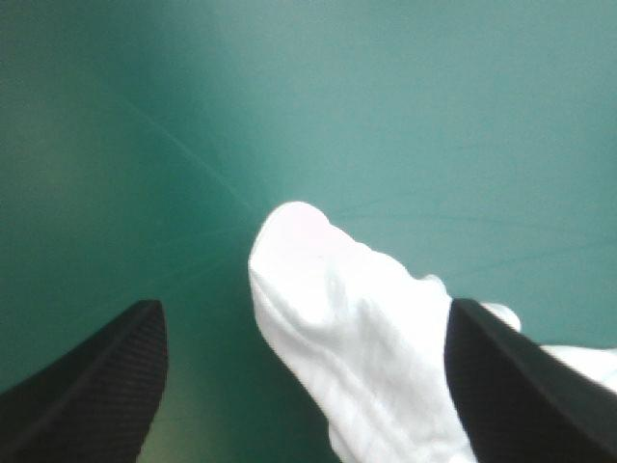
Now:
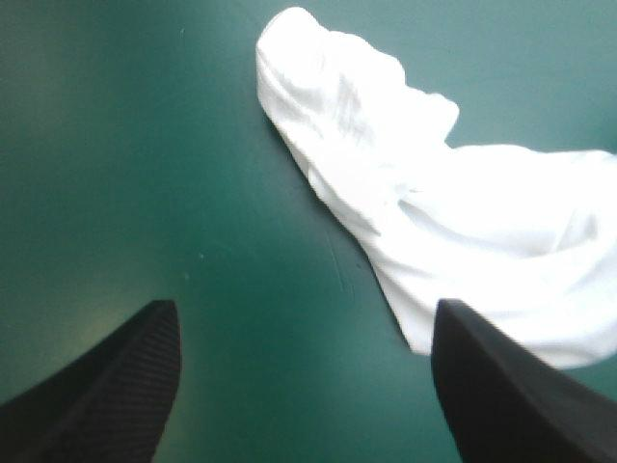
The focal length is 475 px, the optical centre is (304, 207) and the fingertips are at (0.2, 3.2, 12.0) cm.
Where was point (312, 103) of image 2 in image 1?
[326, 341]
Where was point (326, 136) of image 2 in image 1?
[350, 384]
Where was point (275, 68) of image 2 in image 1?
[275, 294]
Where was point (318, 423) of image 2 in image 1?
out of view
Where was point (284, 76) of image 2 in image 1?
[289, 305]
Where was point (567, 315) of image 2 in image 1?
out of view
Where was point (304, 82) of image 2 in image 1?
[314, 312]
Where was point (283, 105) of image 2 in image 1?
[289, 340]
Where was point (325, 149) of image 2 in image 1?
[351, 403]
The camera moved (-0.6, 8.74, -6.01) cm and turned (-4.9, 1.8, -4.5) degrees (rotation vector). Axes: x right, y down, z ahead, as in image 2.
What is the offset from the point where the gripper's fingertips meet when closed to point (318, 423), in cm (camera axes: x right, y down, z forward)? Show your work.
Match in image 1: out of view, so can't triangulate
Depth: about 26.5 cm
Right of the camera: about 0.8 cm
Down from the camera: about 11.9 cm
From the fingertips = (right, down, depth) - fingertips = (0.8, 11.9, 26.5) - (0.2, 3.2, 12.0) = (0.6, 8.7, 14.5) cm
Between the fingers? no
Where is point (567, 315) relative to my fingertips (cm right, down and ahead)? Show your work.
Match in image 1: out of view, so can't triangulate
Depth: about 26.7 cm
Right of the camera: about 14.6 cm
Down from the camera: about 6.0 cm
From the fingertips = (right, down, depth) - fingertips = (14.6, 6.0, 26.7) - (0.2, 3.2, 12.0) = (14.4, 2.8, 14.7) cm
Between the fingers? no
